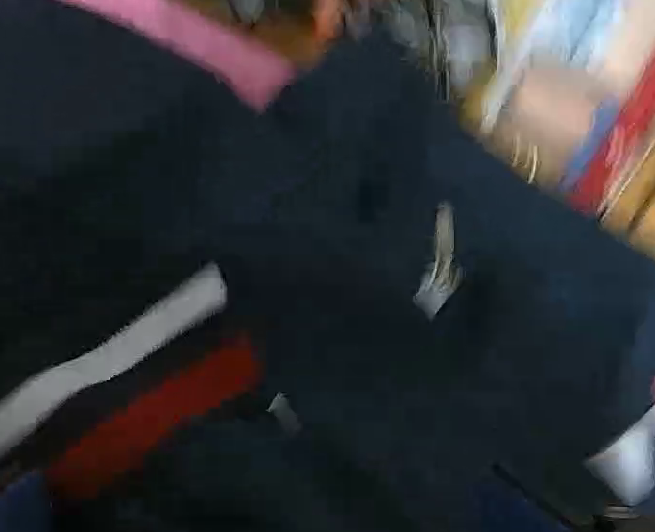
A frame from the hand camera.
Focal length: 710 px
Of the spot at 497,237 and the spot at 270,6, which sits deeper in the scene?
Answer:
the spot at 270,6
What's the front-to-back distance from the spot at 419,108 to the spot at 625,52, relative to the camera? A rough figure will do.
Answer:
about 6 centimeters
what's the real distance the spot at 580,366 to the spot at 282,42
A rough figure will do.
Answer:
about 26 centimeters
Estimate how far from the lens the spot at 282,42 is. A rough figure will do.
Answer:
about 40 centimeters
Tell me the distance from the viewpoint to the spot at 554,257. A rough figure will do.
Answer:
about 25 centimeters
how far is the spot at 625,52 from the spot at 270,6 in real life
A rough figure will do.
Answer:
about 20 centimeters
